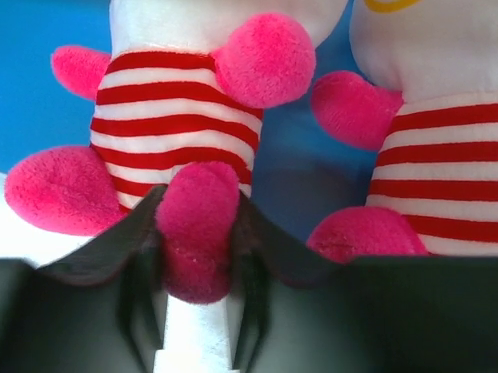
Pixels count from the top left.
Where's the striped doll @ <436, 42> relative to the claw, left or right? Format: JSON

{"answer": "right"}

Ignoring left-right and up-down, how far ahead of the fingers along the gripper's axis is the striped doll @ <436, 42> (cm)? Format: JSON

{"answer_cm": 3.6}

